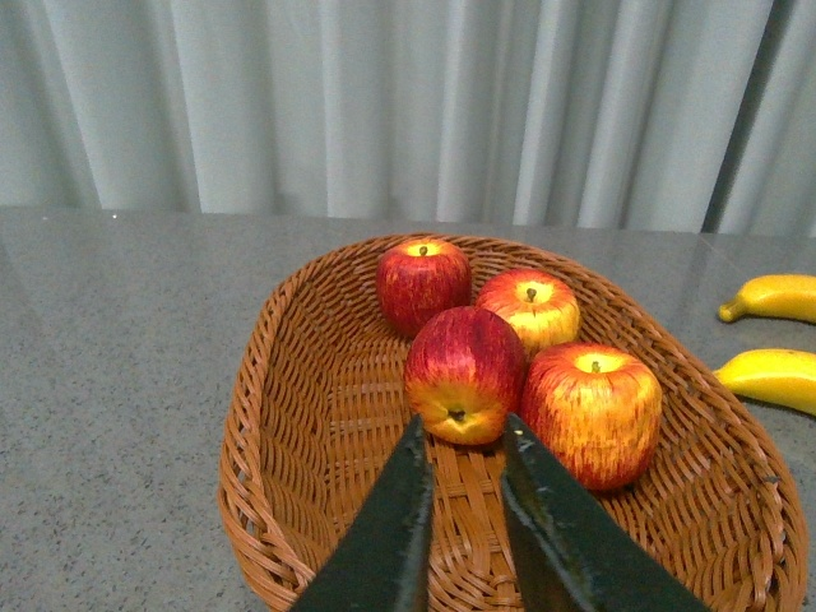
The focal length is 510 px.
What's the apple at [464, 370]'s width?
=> 63 mm
